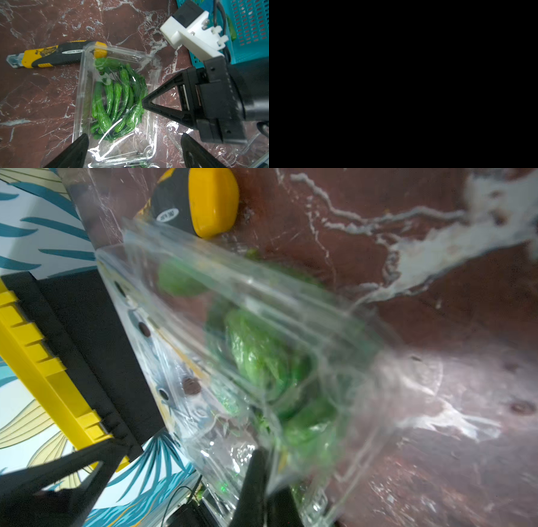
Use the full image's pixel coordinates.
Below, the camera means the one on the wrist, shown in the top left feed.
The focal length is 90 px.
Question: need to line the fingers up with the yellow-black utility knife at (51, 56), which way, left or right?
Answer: left

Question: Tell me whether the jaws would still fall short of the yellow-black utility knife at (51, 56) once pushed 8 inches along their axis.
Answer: no

